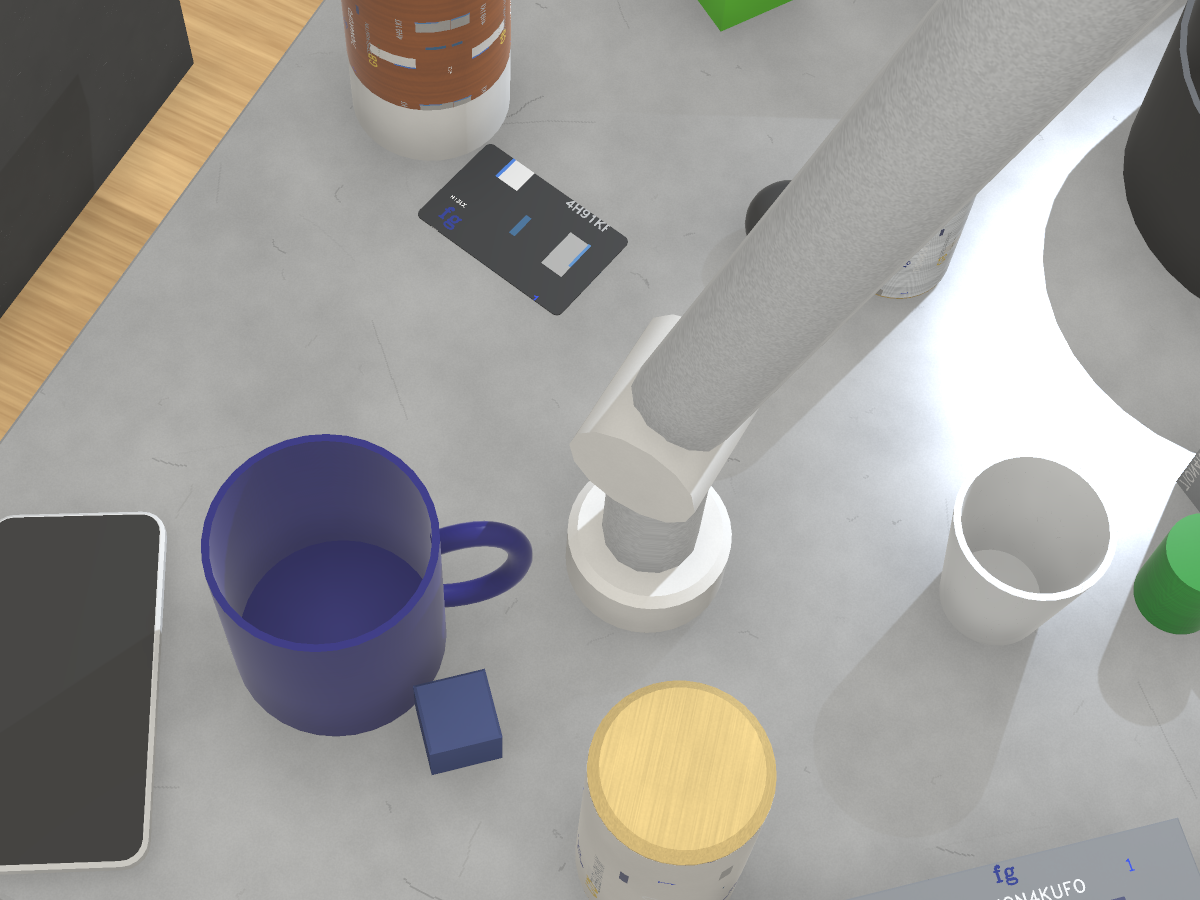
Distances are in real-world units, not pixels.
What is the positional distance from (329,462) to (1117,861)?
341 millimetres

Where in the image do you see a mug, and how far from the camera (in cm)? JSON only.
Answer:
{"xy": [339, 578], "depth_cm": 82.0}

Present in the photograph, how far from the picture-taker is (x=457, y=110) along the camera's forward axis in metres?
0.89

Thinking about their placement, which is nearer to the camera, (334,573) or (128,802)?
(128,802)

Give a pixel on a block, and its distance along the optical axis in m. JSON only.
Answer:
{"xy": [458, 721], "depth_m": 0.768}

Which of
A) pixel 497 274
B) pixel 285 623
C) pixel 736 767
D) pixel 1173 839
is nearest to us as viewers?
pixel 736 767

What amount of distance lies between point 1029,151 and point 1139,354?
118 mm

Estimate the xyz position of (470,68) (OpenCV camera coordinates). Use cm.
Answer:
(-5.8, -17.1, 86.7)

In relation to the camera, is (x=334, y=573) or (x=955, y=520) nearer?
(x=955, y=520)

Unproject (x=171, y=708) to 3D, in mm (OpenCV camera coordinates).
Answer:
(-176, 106, 795)

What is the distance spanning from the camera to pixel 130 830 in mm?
764

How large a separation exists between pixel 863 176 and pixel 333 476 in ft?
1.08

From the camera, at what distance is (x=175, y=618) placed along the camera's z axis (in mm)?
813

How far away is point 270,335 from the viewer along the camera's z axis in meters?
0.88

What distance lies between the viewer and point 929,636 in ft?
2.71

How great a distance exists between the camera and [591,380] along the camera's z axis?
0.87 metres

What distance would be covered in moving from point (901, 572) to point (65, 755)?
1.170 ft

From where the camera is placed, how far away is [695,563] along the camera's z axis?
0.80 meters

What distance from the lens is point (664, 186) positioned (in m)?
0.92
